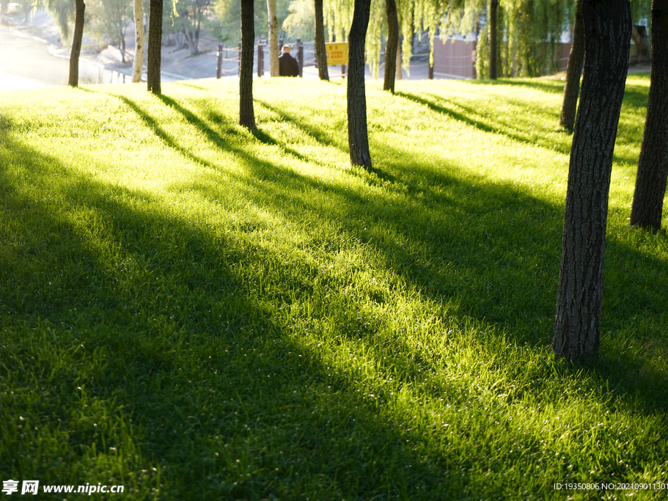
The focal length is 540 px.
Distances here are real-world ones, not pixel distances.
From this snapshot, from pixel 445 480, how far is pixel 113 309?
2664 millimetres

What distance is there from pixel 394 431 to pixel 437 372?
0.70m

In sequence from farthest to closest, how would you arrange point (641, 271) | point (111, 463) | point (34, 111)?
point (34, 111) > point (641, 271) > point (111, 463)

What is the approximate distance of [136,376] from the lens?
3439mm

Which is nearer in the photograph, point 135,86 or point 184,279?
point 184,279

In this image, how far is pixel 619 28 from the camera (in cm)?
344

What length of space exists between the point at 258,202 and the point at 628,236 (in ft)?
14.1

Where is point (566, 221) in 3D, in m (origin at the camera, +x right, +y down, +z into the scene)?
(1.65, -0.20, 3.82)

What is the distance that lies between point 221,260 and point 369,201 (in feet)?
8.27

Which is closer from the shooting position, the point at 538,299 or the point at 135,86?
the point at 538,299

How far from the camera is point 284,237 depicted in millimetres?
5527

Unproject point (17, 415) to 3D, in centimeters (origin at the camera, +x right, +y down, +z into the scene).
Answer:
(-172, 89, 299)

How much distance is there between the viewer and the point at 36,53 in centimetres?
4647

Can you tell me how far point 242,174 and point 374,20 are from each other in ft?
42.3

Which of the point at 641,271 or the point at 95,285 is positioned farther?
the point at 641,271

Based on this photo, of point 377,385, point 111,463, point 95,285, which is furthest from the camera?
point 95,285

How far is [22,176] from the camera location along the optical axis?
21.5 feet

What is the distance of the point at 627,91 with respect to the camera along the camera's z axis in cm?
1569

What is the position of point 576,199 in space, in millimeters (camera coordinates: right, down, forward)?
(1688, -352, 3753)

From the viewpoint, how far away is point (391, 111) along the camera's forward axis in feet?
41.2

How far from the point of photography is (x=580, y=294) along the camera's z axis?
3.80m

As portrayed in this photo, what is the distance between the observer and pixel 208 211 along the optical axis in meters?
5.99

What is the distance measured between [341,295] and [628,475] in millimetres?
2401
